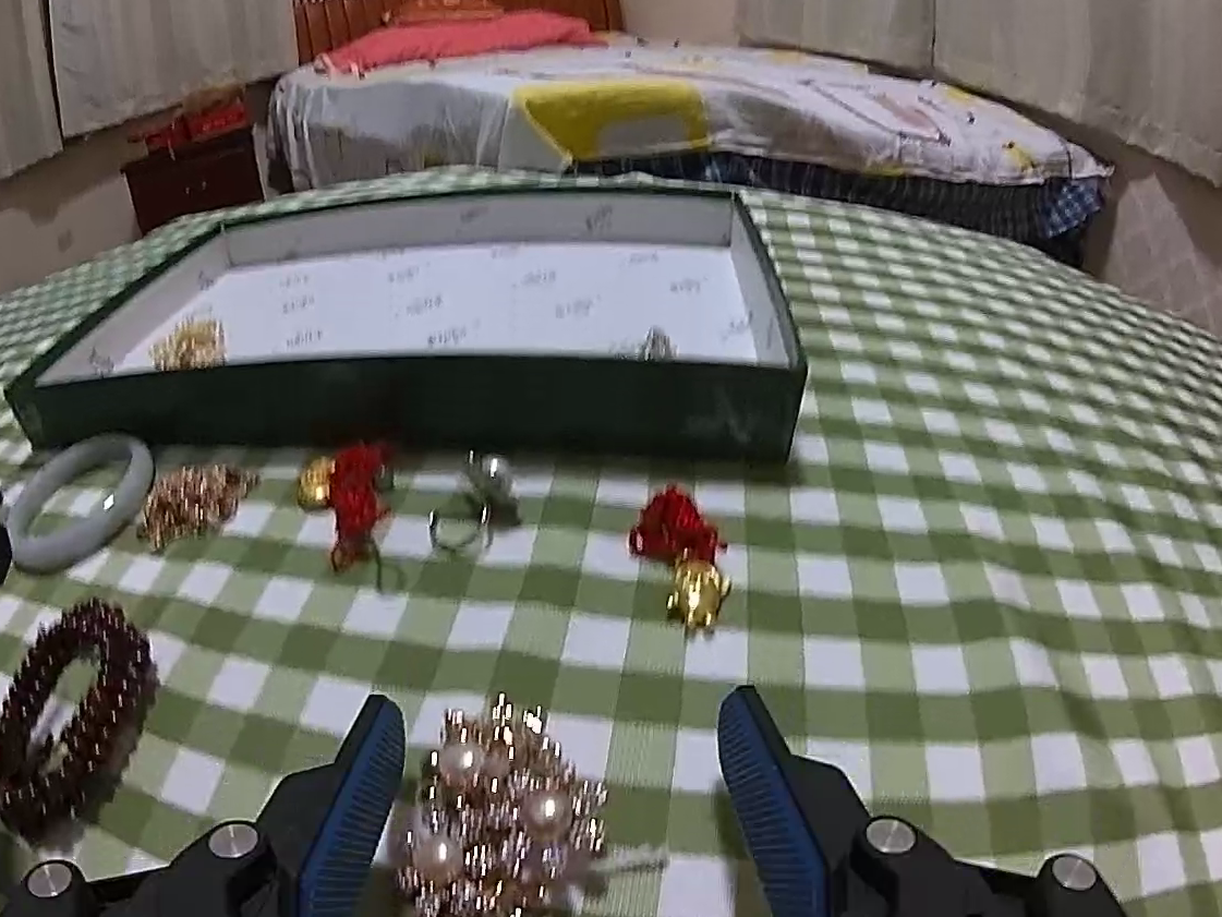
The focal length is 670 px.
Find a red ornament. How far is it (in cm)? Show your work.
Location: (673, 530)
Opposite edges: (643, 511), (709, 562)
Apparent size = sqrt((709 - 643)**2 + (562 - 511)**2) = 83 px
Actual size ~ 2.2 cm
Distance from the camera = focal length * actual size / apparent size = 670 * 2.2 / 83 = 17.8 cm
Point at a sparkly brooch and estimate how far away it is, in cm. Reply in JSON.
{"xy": [497, 835], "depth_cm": 11.4}
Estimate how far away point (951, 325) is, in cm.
28.1
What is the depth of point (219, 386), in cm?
20.6
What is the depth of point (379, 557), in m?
0.18
